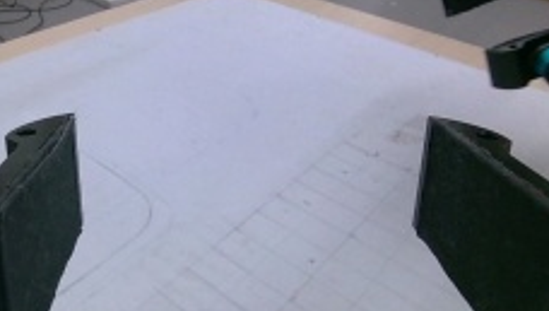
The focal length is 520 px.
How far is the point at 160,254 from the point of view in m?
0.264

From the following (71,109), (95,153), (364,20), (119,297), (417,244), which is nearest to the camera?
(119,297)

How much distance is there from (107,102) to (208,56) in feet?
0.377

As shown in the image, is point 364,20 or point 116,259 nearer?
point 116,259

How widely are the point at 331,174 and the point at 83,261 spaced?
16.1 cm

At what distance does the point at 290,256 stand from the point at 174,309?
6.8 cm

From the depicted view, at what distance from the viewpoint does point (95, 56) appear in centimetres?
43.1

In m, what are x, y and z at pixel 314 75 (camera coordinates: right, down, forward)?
(0.032, -0.067, 0.446)

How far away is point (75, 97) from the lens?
37.5 centimetres

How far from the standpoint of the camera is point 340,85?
0.438 m

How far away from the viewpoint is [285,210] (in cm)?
30.5

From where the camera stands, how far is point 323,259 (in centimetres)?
27.9

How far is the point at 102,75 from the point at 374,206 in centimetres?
23.2

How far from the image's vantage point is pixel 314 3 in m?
0.621

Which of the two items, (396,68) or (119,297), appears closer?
(119,297)

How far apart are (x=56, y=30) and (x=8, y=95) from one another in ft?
0.507

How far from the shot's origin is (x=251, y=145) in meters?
0.352

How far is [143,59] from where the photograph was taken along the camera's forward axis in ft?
1.438

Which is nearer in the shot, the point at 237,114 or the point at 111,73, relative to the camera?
the point at 237,114

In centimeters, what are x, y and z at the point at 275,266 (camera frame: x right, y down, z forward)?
(-0.1, 5.6, 27.0)

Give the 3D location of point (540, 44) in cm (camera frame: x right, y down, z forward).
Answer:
(12.2, -5.2, 25.9)

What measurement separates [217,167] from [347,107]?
0.129m

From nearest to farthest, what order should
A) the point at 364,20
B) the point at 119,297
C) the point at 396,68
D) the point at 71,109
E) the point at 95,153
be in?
1. the point at 119,297
2. the point at 95,153
3. the point at 71,109
4. the point at 396,68
5. the point at 364,20
